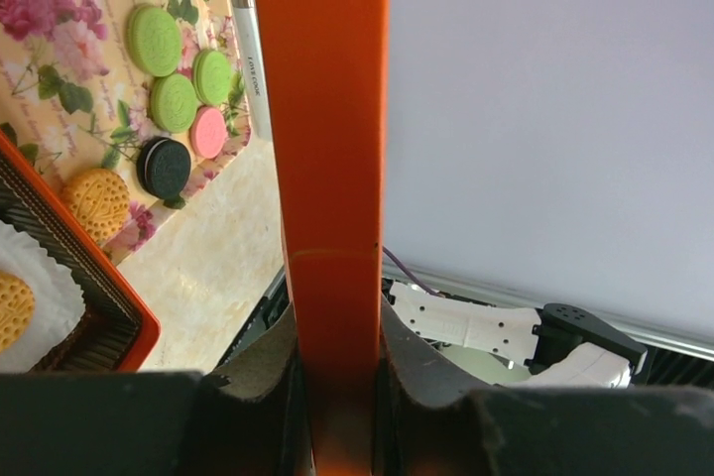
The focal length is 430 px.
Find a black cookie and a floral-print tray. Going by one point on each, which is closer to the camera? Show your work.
Black cookie: pixel (163, 166), depth ~ 32.1 cm
Floral-print tray: pixel (35, 52), depth ~ 22.7 cm
Compare the depths: 22.7 < 32.1
Closer to the camera: floral-print tray
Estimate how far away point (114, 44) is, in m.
0.272
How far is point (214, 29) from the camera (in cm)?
36.3
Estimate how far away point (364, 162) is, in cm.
6.6
